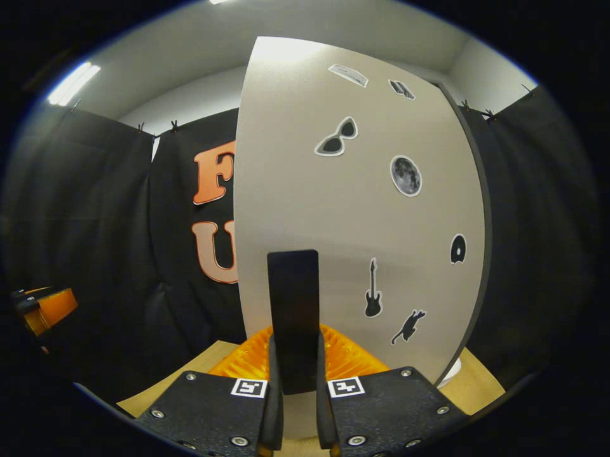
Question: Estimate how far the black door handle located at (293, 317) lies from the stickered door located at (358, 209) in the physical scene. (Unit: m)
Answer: 0.101

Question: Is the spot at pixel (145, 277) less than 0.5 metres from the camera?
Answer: No

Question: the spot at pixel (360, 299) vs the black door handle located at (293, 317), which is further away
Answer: spot at pixel (360, 299)

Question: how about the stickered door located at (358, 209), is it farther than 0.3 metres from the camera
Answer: No

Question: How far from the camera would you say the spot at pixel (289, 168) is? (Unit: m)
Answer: 0.146

